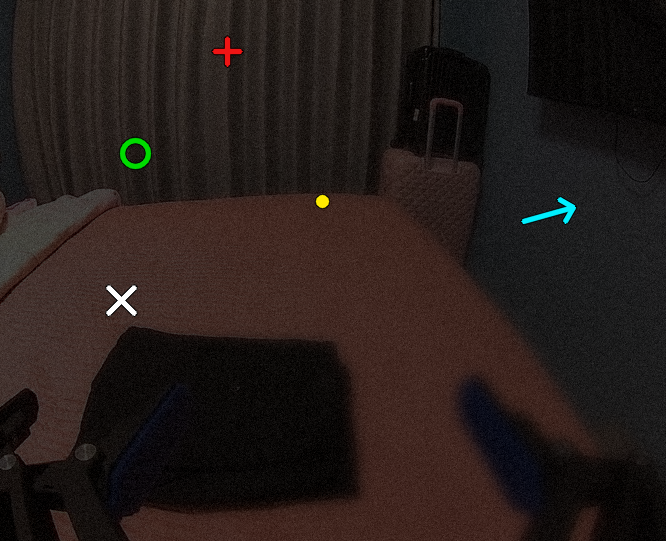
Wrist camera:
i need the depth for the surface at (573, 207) Relative to the camera, the surface at (573, 207) sits at a depth of 2.7 feet.
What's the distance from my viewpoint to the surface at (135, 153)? The surface at (135, 153) has a depth from the camera of 4.6 feet.
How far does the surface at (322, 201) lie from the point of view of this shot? In camera coordinates, the surface at (322, 201) has a depth of 3.7 feet.
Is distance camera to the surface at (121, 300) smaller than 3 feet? yes
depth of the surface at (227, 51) The z-distance from the camera to the surface at (227, 51) is 4.0 feet.
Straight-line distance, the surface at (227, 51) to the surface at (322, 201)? The 3D distance between the surface at (227, 51) and the surface at (322, 201) comes to 2.9 feet.
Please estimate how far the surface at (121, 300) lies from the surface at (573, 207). The segment joining the surface at (121, 300) and the surface at (573, 207) has a length of 4.1 feet.
